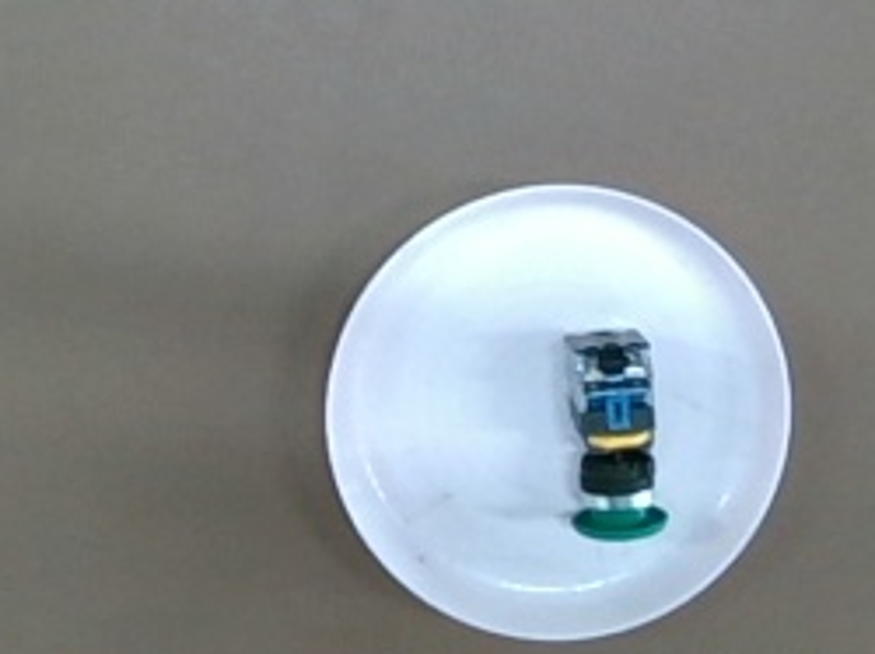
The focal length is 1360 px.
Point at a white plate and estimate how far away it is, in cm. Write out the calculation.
Location: (446, 407)
Edge pixels: (327, 412), (789, 412)
Size in the image = 789 - 327 = 462 px
Physical size ≈ 18.5 cm
Distance from the camera = focal length × physical size / size in the image = 1360 × 18.5 / 462 = 54.5 cm
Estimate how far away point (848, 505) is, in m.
0.561
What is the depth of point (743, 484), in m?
0.547
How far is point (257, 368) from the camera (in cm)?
55.2
